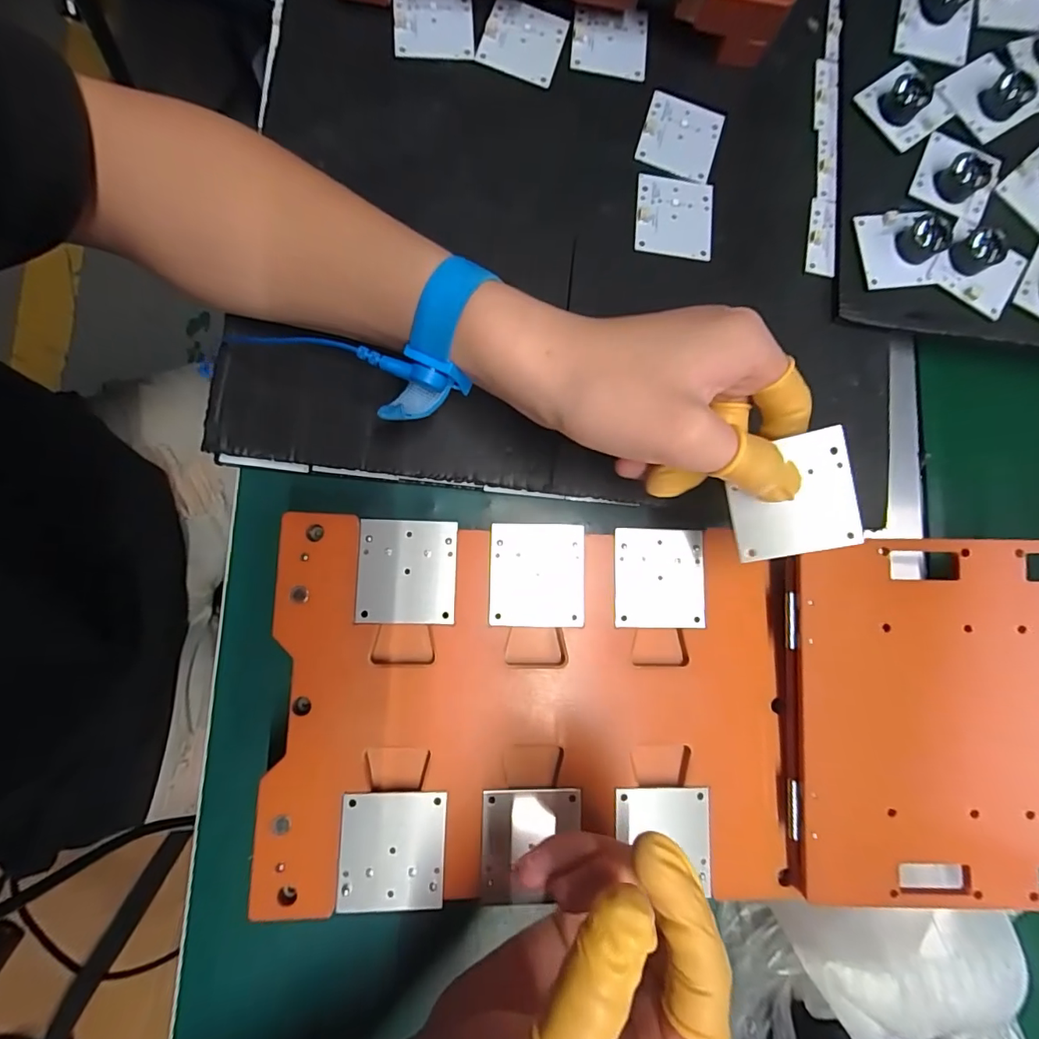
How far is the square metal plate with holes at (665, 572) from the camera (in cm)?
23.7
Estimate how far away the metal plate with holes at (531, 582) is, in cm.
23.2
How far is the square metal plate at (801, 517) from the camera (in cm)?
19.7
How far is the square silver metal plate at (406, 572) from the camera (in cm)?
22.6
